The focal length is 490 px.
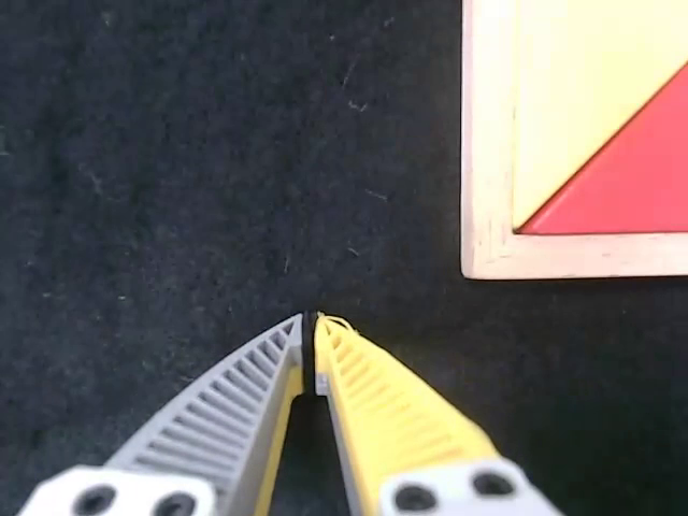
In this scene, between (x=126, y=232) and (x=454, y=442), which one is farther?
(x=126, y=232)

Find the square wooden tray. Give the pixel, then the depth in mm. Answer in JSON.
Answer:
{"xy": [489, 141], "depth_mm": 126}

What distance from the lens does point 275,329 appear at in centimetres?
11.9

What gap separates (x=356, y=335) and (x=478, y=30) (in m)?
0.083

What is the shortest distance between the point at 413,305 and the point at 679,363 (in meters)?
0.074

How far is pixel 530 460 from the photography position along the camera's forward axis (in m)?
0.136

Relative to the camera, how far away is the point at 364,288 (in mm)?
134

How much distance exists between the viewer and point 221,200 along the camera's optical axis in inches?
5.21

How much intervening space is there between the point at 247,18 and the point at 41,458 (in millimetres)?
136

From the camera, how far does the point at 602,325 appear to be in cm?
13.2

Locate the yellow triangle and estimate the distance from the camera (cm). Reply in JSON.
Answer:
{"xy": [602, 87], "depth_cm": 12.4}

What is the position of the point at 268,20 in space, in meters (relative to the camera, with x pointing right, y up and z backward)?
(-0.017, 0.060, -0.128)

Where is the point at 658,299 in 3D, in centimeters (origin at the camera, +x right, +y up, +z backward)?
(8.7, -1.3, -13.1)

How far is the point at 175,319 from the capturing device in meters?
0.136

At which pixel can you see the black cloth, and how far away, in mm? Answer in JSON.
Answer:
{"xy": [162, 161], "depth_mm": 132}

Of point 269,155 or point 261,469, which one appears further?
point 269,155

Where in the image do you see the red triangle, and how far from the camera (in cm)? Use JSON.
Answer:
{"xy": [634, 183], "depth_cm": 12.4}

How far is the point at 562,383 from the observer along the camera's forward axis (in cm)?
13.4

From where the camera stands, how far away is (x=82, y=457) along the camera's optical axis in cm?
14.1

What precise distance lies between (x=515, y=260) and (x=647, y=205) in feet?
0.115
